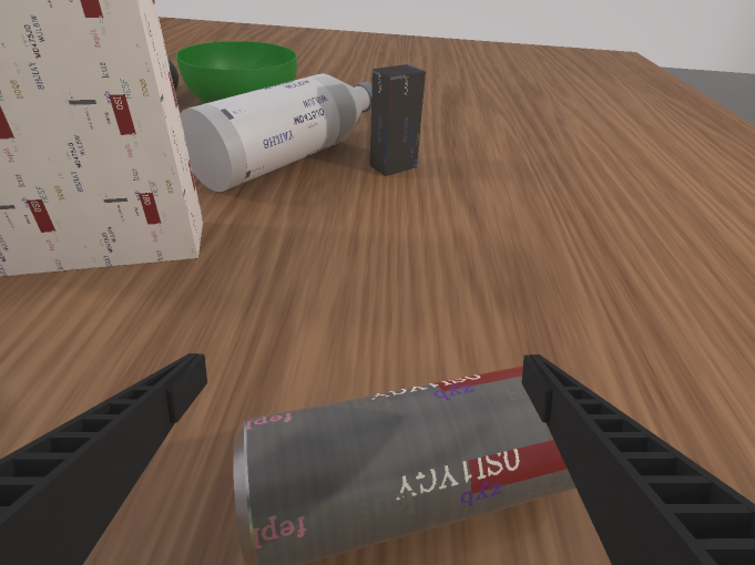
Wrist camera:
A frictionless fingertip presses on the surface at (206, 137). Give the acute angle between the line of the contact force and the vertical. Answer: 90 deg
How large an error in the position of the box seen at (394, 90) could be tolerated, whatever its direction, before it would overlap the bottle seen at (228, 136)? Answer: 3.6 cm
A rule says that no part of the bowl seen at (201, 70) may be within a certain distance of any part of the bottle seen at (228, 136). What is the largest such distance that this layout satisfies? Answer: 4.2 cm
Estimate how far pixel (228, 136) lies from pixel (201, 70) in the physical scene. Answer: 17.1 cm
